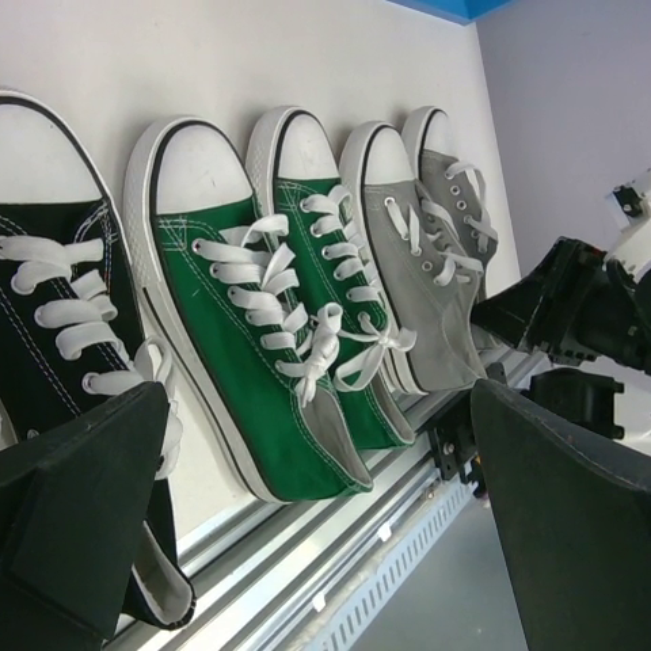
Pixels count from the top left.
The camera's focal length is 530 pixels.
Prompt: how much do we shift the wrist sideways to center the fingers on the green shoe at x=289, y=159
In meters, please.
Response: 0.020 meters left.

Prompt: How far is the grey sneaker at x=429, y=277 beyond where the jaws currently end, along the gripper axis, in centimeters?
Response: About 24.8 centimeters.

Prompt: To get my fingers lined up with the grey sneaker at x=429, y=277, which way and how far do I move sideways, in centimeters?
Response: About 9.7 centimeters right, I think.

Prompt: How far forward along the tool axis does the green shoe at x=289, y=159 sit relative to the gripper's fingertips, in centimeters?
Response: It's 23.9 centimeters.

